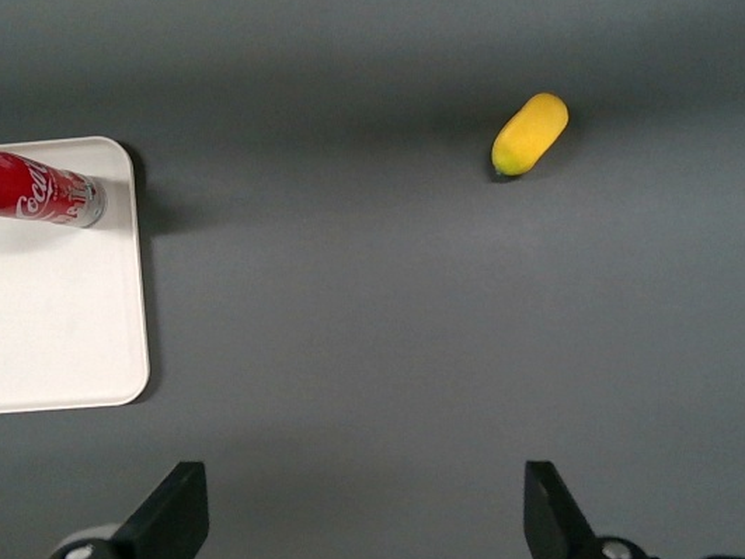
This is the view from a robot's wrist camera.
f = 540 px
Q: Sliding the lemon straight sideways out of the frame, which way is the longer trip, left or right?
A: left
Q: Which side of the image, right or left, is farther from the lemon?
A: left
